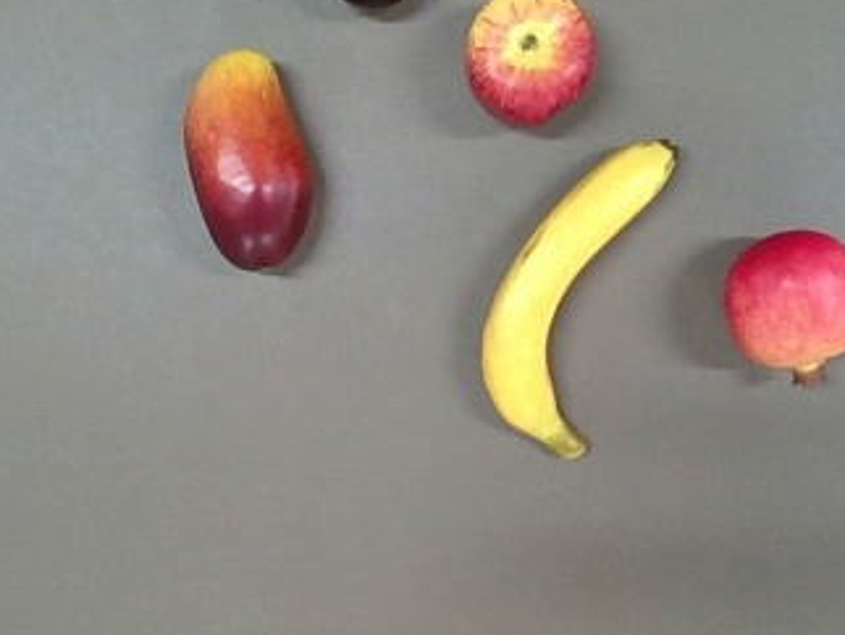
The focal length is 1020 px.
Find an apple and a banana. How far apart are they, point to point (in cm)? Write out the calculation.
Apple: pixel (528, 38), depth ≈ 53.4 cm
Banana: pixel (628, 179), depth ≈ 57.1 cm
Difference across the image ≈ 8.8 cm
Depth difference = 57.1 − 53.4 = 3.7 cm
Distance = √(difference across the image² + depth difference²) = √(8.8² + 3.7²) = 9.5 cm
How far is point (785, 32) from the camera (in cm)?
58.5
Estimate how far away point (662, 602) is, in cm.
65.0
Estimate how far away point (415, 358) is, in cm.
63.1
